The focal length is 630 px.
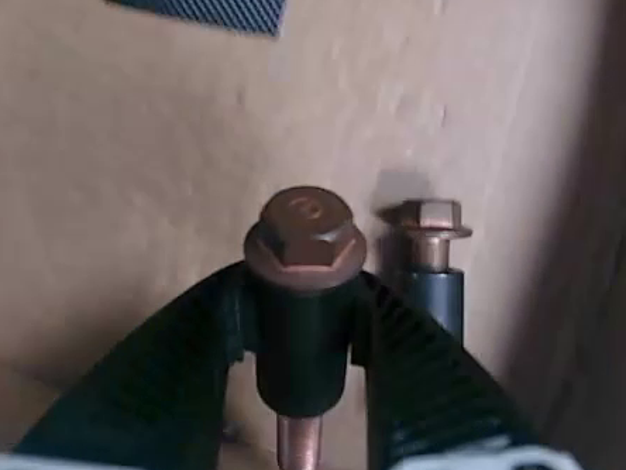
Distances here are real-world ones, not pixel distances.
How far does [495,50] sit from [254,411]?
11.8 centimetres

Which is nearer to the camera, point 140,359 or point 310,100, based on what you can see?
point 140,359

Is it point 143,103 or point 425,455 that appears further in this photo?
point 143,103

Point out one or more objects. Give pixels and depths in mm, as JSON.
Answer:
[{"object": "brown cardboard box", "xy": [117, 181], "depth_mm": 172}, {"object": "black sleeve", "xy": [302, 356], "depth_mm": 126}, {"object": "copper bolt", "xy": [306, 235], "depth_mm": 110}]

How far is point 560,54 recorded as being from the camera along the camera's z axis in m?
0.173

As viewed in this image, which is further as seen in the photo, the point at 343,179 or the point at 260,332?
the point at 343,179

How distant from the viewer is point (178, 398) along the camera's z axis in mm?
95

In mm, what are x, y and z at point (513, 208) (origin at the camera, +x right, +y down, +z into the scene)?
(55, -7, 172)

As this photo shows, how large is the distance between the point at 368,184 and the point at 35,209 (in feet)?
0.293

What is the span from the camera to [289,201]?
0.116 m

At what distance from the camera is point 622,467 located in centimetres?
14.3

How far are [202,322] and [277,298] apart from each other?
0.046 feet

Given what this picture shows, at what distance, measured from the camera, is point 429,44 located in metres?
0.173

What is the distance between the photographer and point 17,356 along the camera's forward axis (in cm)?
17.1

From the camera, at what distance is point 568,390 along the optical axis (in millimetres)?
168

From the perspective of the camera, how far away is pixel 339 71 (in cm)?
17.2

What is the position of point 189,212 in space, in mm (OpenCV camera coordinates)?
(-33, -6, 172)

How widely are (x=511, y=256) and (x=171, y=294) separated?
0.301 feet
